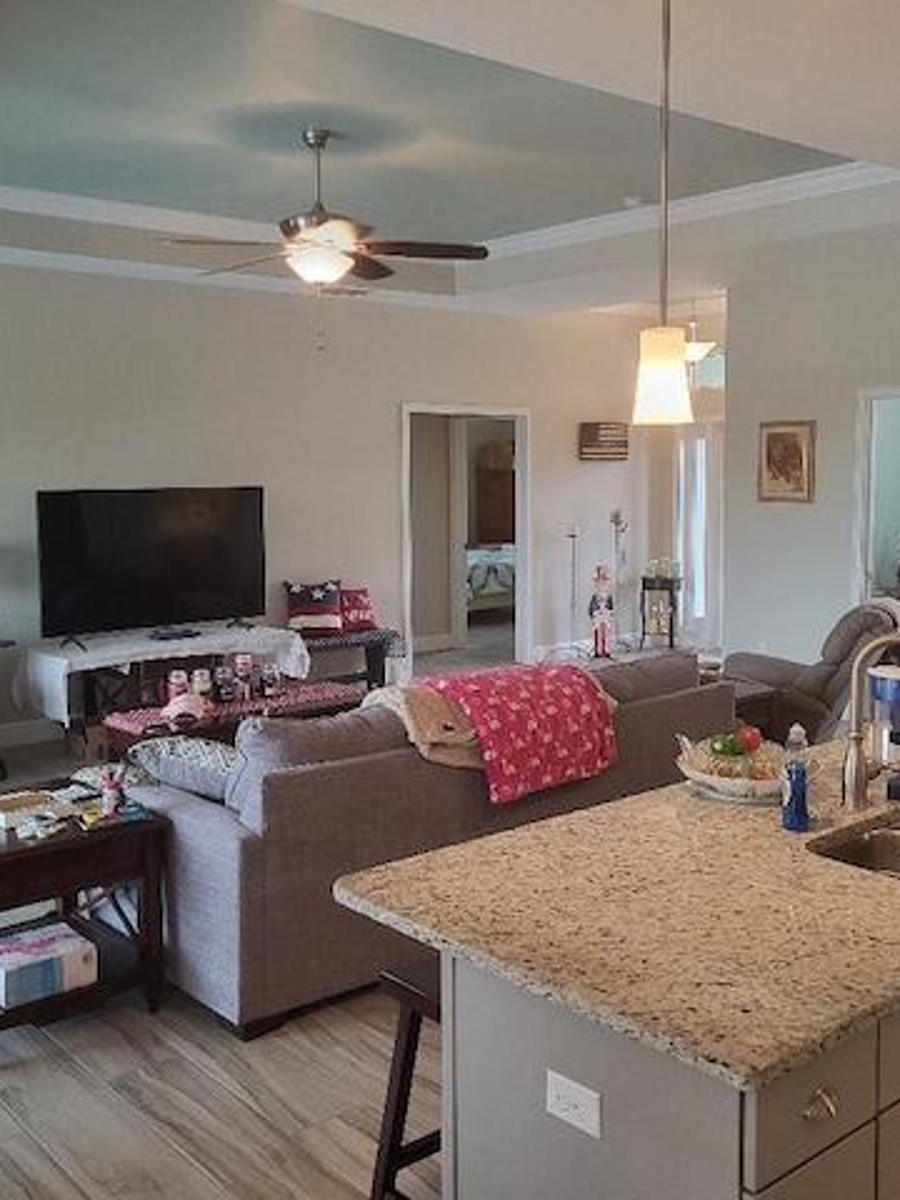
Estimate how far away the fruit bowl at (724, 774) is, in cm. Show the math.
Edges: (676, 766), (784, 774)
True span ≈ 24.2 cm
Span in the image = sqrt((784 - 676)^2 + (774 - 766)^2) = 108 px
Focal length ≈ 1260 px
Depth = focal length * true span / span in the image = 1260 * 24.2 / 108 = 282.3 cm
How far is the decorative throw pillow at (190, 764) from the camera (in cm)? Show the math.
Edges: (130, 748), (232, 778)
True span ≈ 33.5 cm
Span in the image = sqrt((232 - 130)^2 + (778 - 748)^2) = 106 px
Depth = focal length * true span / span in the image = 1260 * 33.5 / 106 = 398.2 cm
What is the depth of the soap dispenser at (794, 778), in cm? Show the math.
Edges: (796, 723), (796, 832)
True span ≈ 22.7 cm
Span in the image = 832 - 723 = 109 px
Depth = focal length * true span / span in the image = 1260 * 22.7 / 109 = 262.4 cm
